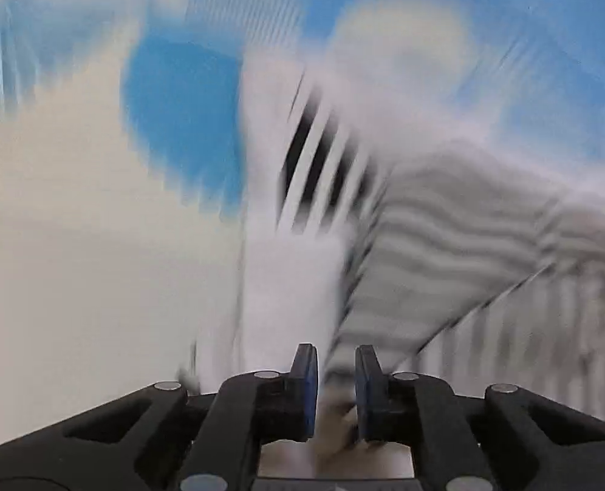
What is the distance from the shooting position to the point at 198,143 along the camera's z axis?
250 millimetres

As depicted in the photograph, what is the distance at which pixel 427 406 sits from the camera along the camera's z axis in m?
0.086

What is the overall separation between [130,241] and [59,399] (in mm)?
86

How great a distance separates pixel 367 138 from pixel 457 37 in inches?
6.98

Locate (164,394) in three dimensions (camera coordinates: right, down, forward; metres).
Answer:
(-0.030, 0.031, 0.089)

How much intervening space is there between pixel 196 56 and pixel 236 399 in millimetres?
252

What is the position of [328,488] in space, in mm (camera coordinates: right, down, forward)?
(3, 36, 60)

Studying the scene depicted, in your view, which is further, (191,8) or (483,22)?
(483,22)

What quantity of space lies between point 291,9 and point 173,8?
9.1 centimetres

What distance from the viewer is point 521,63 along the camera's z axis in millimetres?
356

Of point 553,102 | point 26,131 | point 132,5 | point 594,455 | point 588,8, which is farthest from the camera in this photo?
point 588,8

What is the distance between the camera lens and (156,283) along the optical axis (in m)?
0.213

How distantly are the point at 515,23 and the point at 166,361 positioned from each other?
44.0cm

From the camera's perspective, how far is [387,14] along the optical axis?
34.2 centimetres

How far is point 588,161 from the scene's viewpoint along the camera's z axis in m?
0.320

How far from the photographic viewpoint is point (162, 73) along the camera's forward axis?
0.268 meters

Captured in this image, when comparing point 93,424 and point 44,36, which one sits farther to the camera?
point 44,36

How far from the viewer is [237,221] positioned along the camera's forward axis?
9.22 inches

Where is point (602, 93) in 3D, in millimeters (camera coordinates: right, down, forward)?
(307, -161, 374)

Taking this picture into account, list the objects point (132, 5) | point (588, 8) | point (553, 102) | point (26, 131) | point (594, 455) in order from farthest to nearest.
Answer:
1. point (588, 8)
2. point (553, 102)
3. point (132, 5)
4. point (26, 131)
5. point (594, 455)

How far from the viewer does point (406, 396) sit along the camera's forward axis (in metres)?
0.099

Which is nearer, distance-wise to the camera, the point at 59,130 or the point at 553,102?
the point at 59,130

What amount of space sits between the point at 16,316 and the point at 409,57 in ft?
1.033
